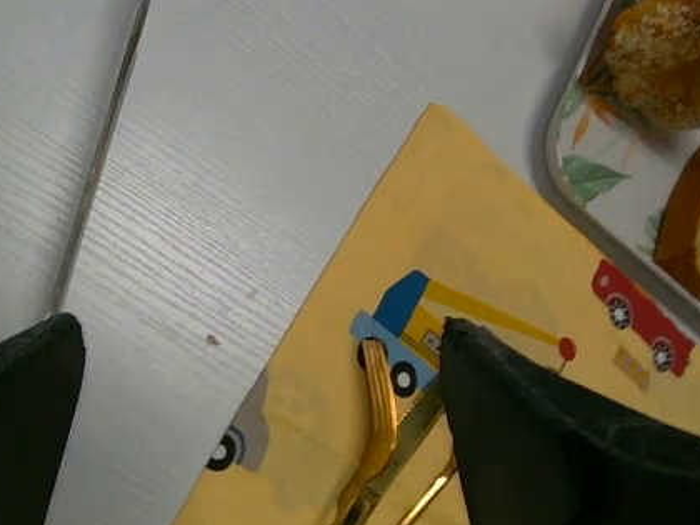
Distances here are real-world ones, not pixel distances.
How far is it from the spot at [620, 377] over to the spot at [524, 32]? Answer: 22.2 cm.
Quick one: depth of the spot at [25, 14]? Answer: 27.0 cm.
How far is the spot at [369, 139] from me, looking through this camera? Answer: 35.0 cm.
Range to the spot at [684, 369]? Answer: 45.9 cm.
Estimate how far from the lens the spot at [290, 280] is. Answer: 32.3 cm.
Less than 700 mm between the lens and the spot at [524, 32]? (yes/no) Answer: Yes.
